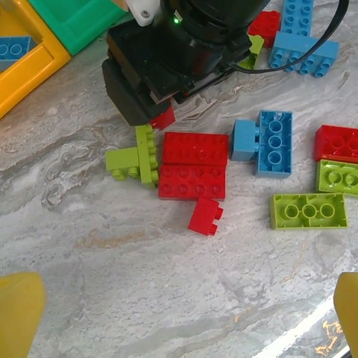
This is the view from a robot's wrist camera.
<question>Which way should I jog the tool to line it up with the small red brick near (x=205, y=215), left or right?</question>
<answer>right</answer>
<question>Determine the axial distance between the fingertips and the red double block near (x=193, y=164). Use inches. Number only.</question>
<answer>7.7</answer>
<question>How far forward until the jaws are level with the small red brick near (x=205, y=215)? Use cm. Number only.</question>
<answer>15.2</answer>
